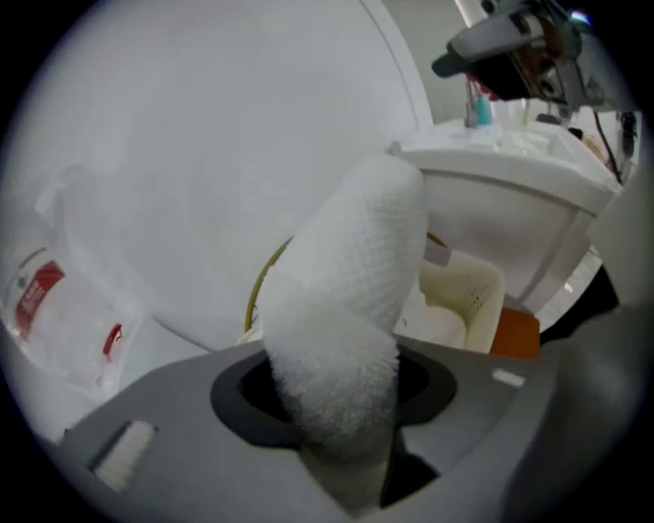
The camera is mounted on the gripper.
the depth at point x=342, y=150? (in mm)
316 millimetres
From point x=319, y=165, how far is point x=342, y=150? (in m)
0.070 metres
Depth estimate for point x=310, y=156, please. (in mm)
296 millimetres
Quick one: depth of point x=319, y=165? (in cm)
31.4 centimetres
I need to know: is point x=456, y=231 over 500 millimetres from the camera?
nope
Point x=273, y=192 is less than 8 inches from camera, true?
nope
